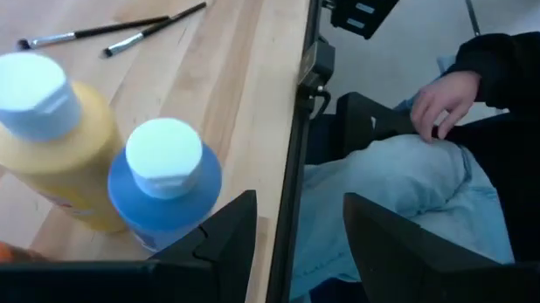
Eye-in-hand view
does the yellow bottle @ (59, 155) sit further than 95 mm away from the lens
Yep.
Give me the direct distance from the yellow bottle @ (59, 155) to the spot at pixel (162, 285). In millimeters, please. Digits only.
117
Less than 200 mm between the lens and the upright blue bottle @ (164, 190)?
Yep.
If I'm looking through this camera, how far away is the spot at pixel (162, 285) in millimeters? Digits only.
37
I'd like to know the distance between the upright blue bottle @ (164, 190) and the spot at pixel (229, 206). In millimeters, please. Digits only.
47
